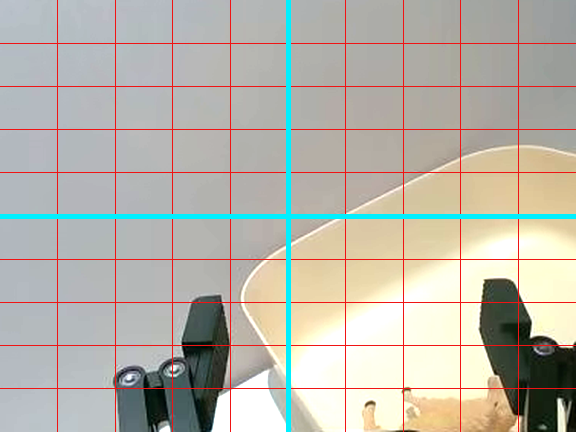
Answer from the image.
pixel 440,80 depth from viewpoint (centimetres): 42.6
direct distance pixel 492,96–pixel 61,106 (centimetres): 30.5
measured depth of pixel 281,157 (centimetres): 39.4
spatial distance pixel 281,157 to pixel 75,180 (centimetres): 12.6
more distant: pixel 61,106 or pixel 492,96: pixel 492,96
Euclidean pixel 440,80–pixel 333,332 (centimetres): 19.5
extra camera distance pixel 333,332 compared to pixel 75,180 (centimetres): 7.7
